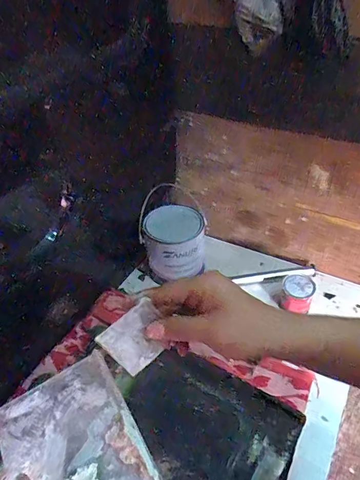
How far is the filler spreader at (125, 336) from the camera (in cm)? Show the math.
Opposite edges: (108, 354), (158, 311)
Physical size ≈ 5.8 cm
Apparent size = √((158 − 108)² + (354 − 311)²) = 66 px
Focal length ≈ 390 px
Distance from the camera = focal length × physical size ÷ apparent size = 390 × 5.8 ÷ 66 = 34.3 cm
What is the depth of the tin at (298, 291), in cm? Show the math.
Opposite edges: (298, 274), (298, 313)
Physical size ≈ 9.0 cm
Apparent size = 313 − 274 = 39 px
Distance from the camera = focal length × physical size ÷ apparent size = 390 × 9.0 ÷ 39 = 90.0 cm
